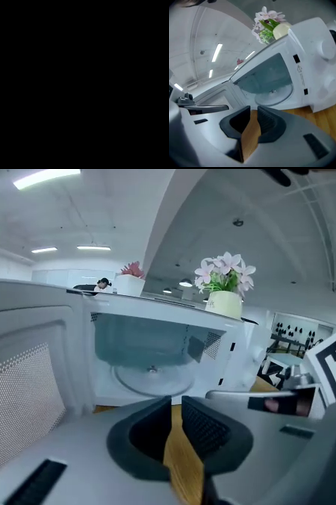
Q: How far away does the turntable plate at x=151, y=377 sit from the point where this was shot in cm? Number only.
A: 32.7
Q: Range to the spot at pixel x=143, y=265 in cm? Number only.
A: 249.8
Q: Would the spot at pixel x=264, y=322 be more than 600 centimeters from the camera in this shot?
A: no
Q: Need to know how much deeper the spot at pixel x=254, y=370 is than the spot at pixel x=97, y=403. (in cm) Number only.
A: 4.4
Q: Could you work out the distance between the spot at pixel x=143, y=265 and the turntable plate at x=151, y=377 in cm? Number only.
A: 293.5
